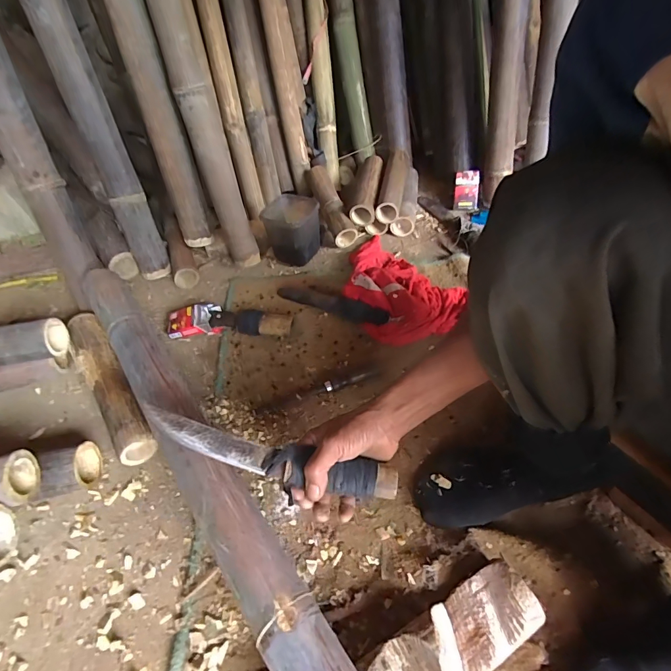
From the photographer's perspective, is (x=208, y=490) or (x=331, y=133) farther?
(x=331, y=133)

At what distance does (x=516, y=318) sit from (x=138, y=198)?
2.679 feet

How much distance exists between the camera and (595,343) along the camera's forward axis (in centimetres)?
23.4

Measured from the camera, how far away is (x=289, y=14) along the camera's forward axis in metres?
0.98

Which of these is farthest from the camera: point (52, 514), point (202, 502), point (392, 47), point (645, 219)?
point (392, 47)

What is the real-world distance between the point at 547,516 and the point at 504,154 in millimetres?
791

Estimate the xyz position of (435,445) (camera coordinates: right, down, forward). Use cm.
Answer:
(15.4, 17.0, 60.4)

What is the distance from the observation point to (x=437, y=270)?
0.87 metres

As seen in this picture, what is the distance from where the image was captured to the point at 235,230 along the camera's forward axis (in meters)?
0.84

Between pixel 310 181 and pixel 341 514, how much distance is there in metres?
0.91

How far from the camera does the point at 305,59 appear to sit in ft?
3.42

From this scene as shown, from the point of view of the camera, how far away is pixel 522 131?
1014 millimetres

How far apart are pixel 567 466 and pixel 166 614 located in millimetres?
522

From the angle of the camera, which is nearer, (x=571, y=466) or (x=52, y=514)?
(x=571, y=466)

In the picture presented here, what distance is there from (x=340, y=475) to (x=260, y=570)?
12.4cm

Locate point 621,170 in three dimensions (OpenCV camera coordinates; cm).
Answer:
(14.5, -8.4, 20.0)

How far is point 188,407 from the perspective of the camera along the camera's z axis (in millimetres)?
521

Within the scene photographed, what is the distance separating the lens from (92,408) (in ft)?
2.30

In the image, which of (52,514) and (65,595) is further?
(52,514)

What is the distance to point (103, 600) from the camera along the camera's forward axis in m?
0.50

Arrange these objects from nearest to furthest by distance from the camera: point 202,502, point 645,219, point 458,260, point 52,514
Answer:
point 645,219
point 202,502
point 52,514
point 458,260

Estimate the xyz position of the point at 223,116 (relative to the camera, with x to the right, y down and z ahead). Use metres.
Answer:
(-0.268, -0.527, 0.942)

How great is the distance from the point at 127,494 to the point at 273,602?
1.052 ft
